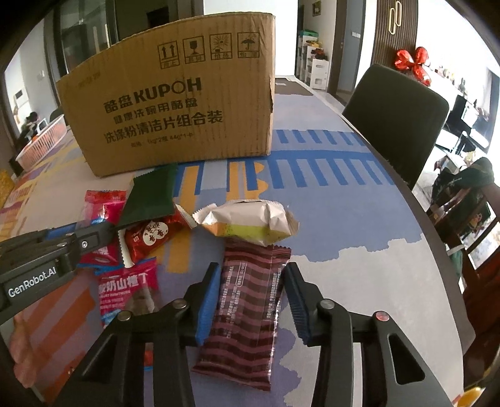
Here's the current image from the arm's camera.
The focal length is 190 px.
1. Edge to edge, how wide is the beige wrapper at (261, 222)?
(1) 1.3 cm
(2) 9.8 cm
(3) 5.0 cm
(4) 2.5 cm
(4) 2.5 cm
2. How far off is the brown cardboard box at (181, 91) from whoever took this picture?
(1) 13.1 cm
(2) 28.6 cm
(1) 13.1 cm
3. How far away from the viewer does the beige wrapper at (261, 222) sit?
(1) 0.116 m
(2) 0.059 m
(1) 0.116 m
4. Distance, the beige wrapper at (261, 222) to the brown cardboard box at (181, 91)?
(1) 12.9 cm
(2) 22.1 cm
(1) 12.9 cm
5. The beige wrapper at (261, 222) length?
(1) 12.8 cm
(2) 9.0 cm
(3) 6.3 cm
(3) 6.3 cm
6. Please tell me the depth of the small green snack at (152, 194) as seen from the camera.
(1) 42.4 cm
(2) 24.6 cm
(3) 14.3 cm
(3) 14.3 cm
